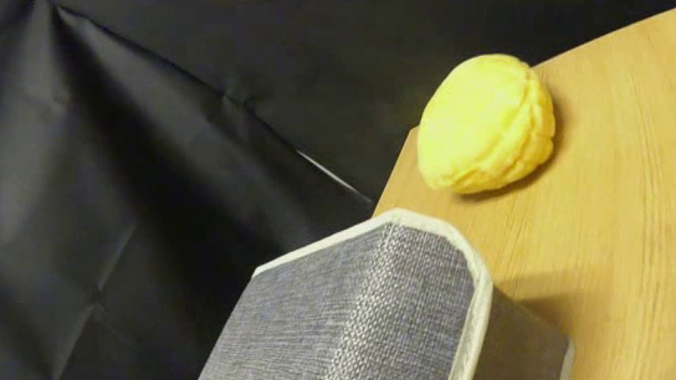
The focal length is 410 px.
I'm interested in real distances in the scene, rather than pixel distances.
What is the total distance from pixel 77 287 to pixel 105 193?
0.231 m

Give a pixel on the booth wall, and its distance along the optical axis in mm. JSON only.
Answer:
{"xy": [37, 283], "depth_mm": 661}

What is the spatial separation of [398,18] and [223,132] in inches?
18.87

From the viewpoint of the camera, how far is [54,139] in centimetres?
76.3

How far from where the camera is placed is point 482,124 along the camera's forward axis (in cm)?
37.1

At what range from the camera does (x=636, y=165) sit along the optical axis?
0.287 m

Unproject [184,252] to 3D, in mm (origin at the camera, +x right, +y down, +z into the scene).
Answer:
(-314, 139, 782)

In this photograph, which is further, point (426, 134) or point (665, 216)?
point (426, 134)

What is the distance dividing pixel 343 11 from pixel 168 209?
1.837 feet

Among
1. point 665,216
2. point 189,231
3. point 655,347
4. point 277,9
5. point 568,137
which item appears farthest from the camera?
point 189,231

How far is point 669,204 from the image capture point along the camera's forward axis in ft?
0.784

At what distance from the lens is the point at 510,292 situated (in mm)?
349

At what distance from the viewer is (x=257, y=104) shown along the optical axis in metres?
0.979

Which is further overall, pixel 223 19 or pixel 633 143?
pixel 223 19

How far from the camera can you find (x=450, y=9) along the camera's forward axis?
57.0cm

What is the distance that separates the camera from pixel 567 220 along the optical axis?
33.0 cm

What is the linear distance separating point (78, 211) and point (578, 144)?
87.3 centimetres

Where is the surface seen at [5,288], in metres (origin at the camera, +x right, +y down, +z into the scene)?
(-0.719, 0.203, 0.635)
